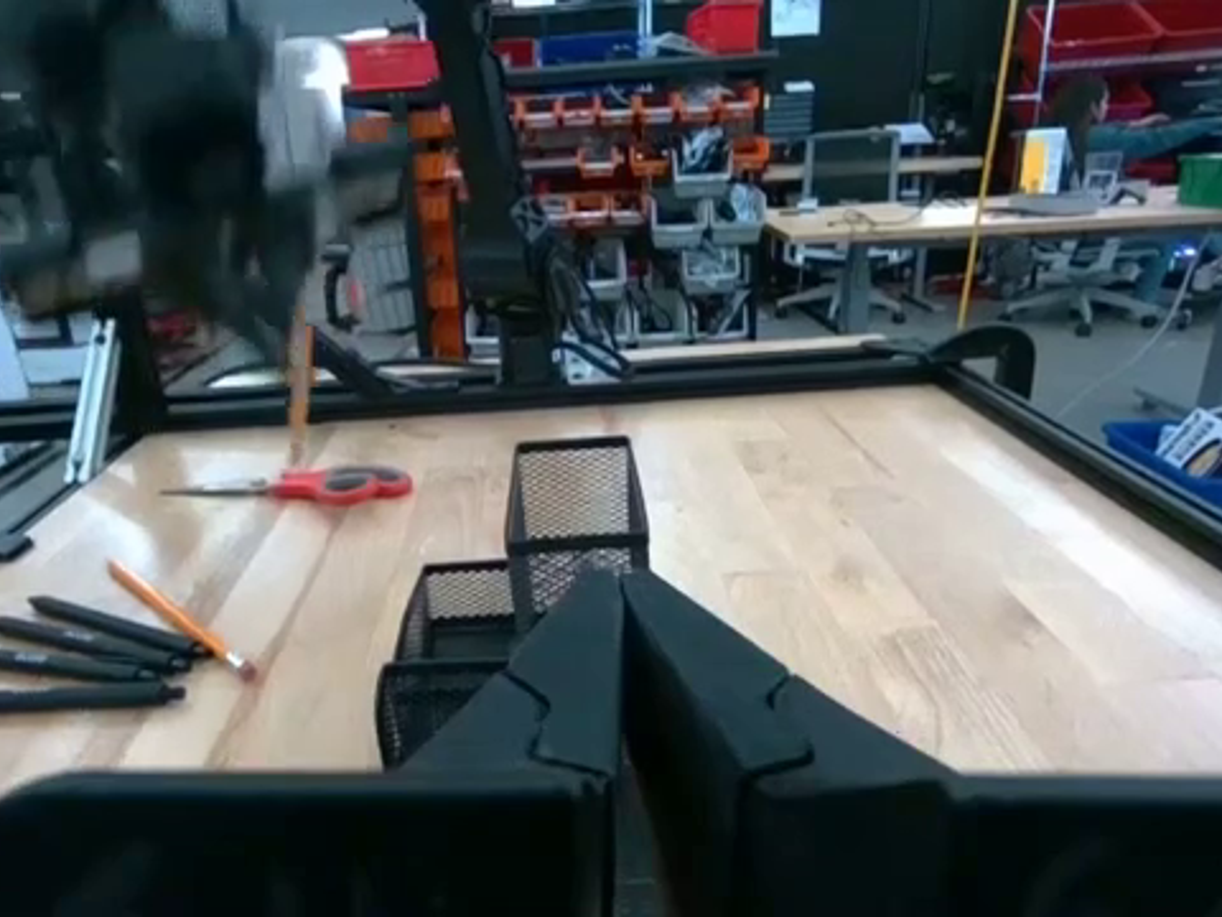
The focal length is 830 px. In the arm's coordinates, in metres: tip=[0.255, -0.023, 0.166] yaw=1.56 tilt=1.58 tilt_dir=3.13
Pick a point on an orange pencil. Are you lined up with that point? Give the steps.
Orange pencil: at (141, 589)
Going straight down, the gripper lands: below the image
Error right in the image ≈ -0.253 m
Error up in the image ≈ 0.329 m
Image right, in the arm's axes = (cos(yaw), sin(yaw)) = (cos(1.56), sin(1.56)) = (0.011, 1.000)
Image up, in the arm's axes = (-sin(yaw), cos(yaw)) = (-1.000, 0.011)
Move = error right × image right + error up × image up = -0.253 × (0.011, 1.000) + 0.329 × (-1.000, 0.011) = (-0.332, -0.249) m
Target = tip + move = (0.255, -0.023) + (-0.332, -0.249) = (-0.077, -0.272) m
Length of the move = √((-0.332)² + (-0.249)²) = 0.415 m
Lined up (within 0.02 m)? 0.415 ≥ 0.02, so no
